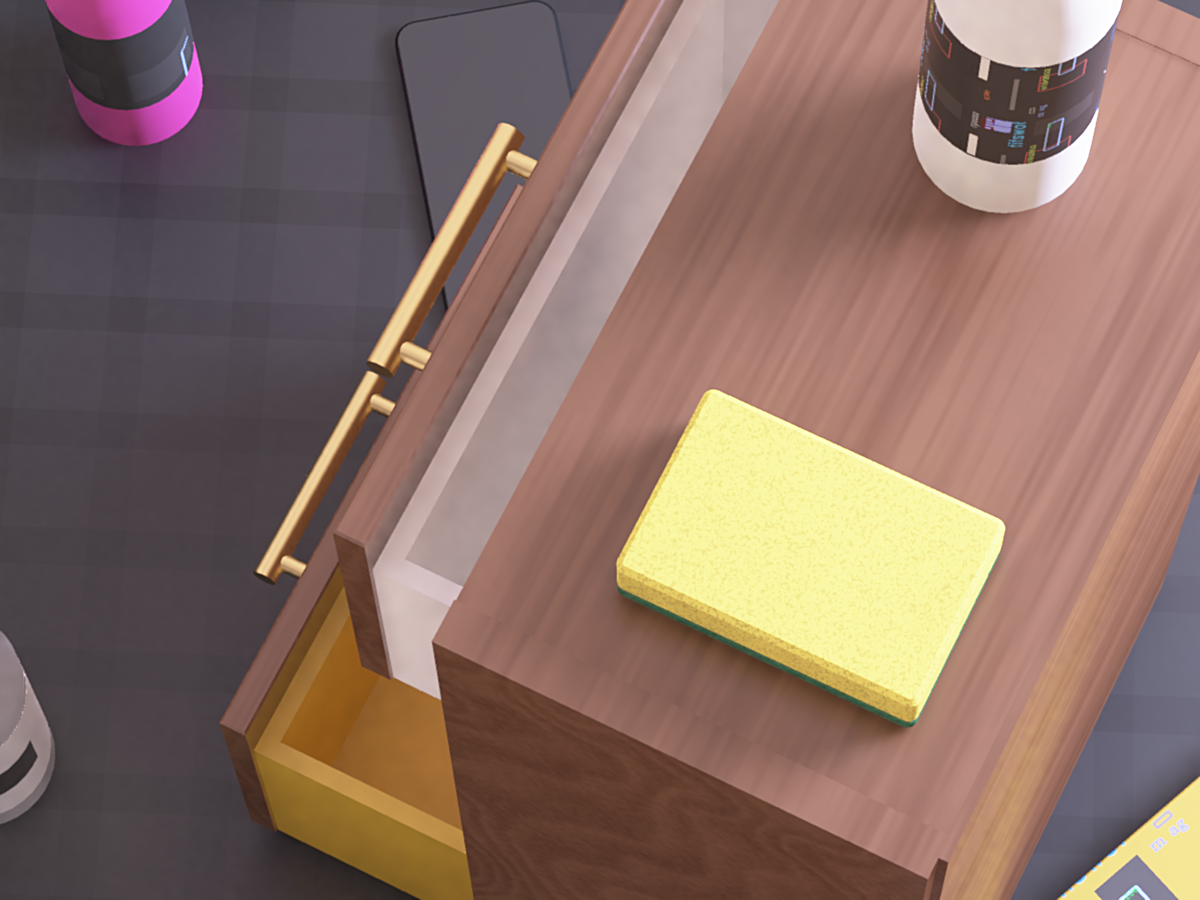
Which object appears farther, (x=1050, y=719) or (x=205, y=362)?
(x=205, y=362)

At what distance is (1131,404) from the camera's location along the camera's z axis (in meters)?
1.48

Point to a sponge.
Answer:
(809, 558)

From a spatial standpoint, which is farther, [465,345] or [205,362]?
[205,362]

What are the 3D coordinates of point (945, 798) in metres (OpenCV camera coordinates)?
(0.110, 0.111, 1.430)

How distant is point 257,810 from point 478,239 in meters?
0.30

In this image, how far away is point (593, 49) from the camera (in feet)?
6.88

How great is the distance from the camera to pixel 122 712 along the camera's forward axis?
6.531 feet

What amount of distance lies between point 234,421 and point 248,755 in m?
0.24

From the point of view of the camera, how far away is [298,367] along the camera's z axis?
2.05 meters

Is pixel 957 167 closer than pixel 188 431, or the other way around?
pixel 957 167

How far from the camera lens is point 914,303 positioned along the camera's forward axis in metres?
1.49

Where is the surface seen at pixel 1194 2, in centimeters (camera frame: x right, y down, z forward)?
(27.7, -20.9, 209.3)

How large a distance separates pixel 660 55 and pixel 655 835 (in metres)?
0.27

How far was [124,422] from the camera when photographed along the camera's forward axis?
2.04 m

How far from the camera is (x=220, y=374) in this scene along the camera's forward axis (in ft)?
6.71

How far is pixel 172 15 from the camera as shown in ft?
6.54

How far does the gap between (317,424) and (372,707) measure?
0.14 meters
